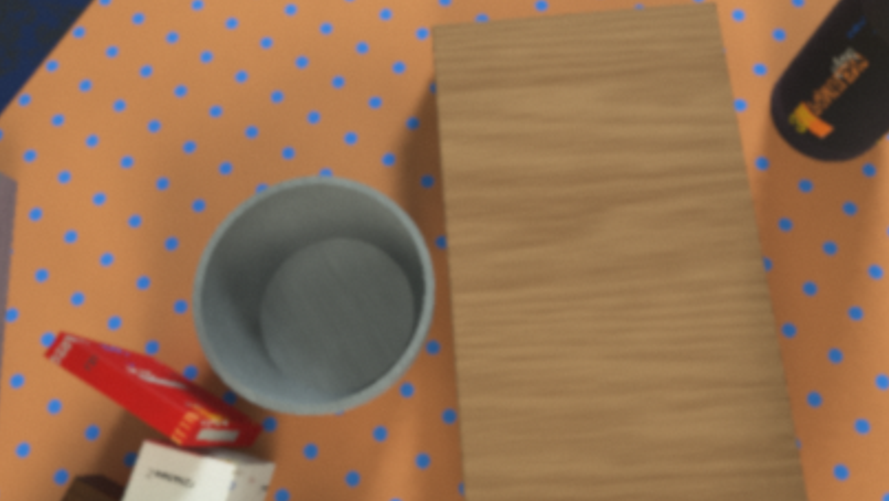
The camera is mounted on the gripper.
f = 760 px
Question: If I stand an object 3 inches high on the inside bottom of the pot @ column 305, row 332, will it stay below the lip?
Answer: no

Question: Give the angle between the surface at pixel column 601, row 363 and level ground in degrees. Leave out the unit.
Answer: 0

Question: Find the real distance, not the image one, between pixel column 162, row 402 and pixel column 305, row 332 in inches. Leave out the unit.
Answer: 4

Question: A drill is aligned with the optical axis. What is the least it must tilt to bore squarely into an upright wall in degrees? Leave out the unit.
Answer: 75

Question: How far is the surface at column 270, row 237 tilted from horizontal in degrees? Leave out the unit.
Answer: 78

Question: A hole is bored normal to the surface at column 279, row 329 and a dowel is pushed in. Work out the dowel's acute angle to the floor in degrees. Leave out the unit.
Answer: 90

